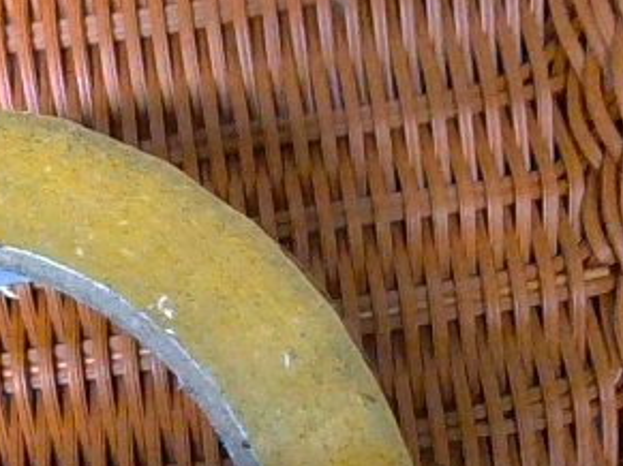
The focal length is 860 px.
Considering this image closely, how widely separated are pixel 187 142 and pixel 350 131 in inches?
1.17

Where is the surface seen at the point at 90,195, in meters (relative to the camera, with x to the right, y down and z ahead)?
(-0.023, -0.004, 0.089)

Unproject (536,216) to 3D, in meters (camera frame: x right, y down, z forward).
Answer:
(0.040, -0.003, 0.158)

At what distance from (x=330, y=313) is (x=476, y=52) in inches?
3.47

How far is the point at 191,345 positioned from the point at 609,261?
0.094 metres

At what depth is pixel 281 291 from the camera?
87 mm

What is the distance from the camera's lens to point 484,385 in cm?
15.3

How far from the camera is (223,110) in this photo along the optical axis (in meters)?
0.159

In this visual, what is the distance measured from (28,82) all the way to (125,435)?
0.069 meters

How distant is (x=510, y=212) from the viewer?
15.8 centimetres

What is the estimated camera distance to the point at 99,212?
0.088m

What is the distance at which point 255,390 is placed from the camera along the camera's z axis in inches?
3.36

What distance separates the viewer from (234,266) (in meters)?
0.088

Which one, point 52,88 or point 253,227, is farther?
point 52,88

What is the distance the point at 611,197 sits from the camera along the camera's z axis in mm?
153

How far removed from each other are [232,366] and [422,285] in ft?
0.250

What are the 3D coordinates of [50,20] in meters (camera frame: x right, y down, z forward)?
(-0.049, -0.040, 0.160)

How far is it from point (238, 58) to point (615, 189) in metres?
0.070

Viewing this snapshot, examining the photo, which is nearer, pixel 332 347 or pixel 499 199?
pixel 332 347

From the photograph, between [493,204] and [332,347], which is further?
[493,204]

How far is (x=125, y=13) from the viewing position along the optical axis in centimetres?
16.0
